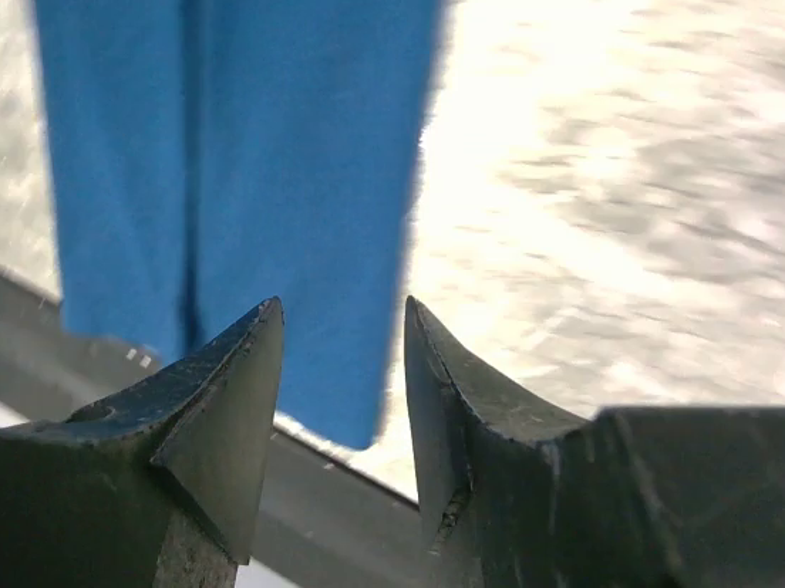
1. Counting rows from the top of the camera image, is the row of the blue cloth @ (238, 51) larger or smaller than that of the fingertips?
The row number is smaller for the blue cloth @ (238, 51).
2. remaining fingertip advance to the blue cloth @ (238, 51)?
13.8 centimetres along the approach axis.
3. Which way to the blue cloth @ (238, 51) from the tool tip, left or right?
Hmm, left.
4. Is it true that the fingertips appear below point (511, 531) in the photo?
No.
